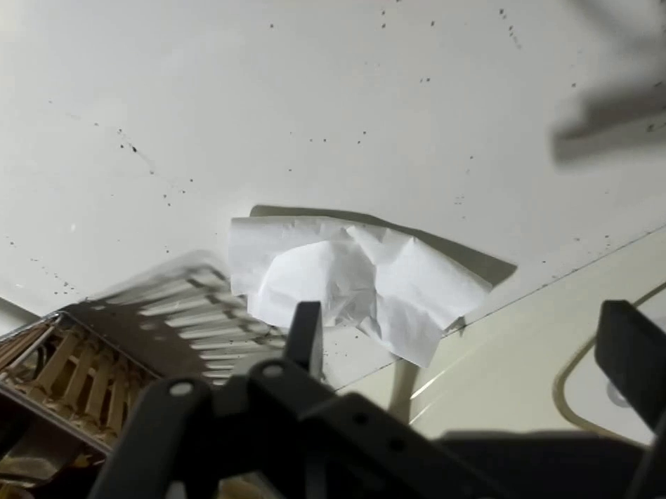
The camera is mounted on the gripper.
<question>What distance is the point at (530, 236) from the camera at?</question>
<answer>32.2 centimetres.</answer>
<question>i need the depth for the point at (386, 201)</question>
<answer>30.9 centimetres.</answer>
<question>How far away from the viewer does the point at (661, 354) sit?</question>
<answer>12.2 centimetres.</answer>
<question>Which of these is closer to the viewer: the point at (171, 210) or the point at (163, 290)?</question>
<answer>The point at (171, 210).</answer>
